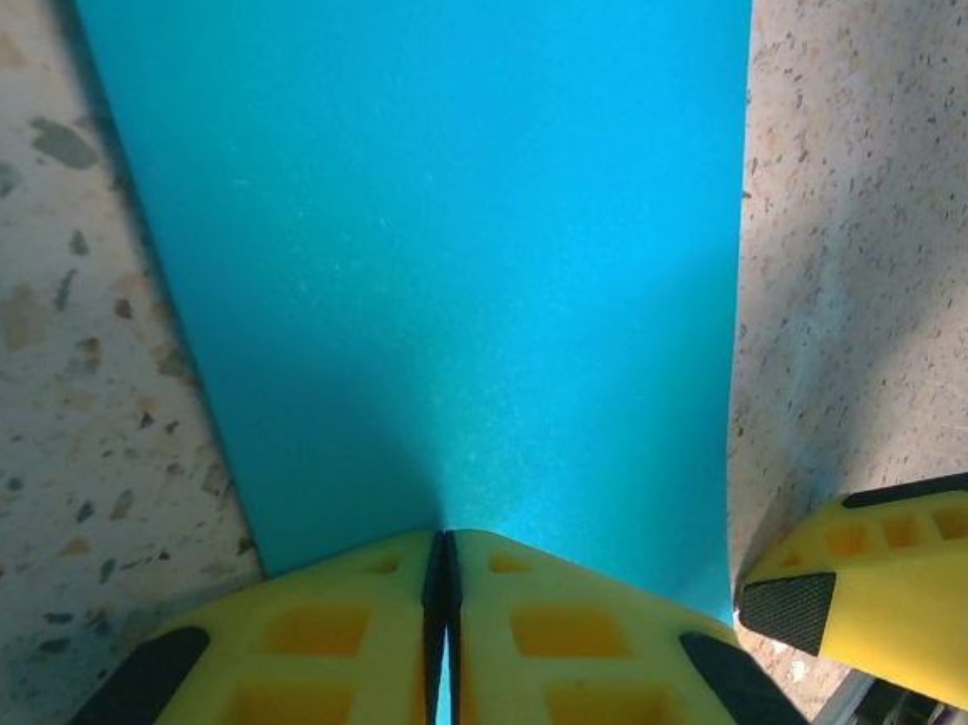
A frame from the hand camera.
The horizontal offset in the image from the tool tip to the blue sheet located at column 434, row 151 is 1 millimeter to the left.
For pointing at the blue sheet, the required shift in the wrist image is up.
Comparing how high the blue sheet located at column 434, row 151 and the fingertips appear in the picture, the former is higher.
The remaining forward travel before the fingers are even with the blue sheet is 8 millimeters.
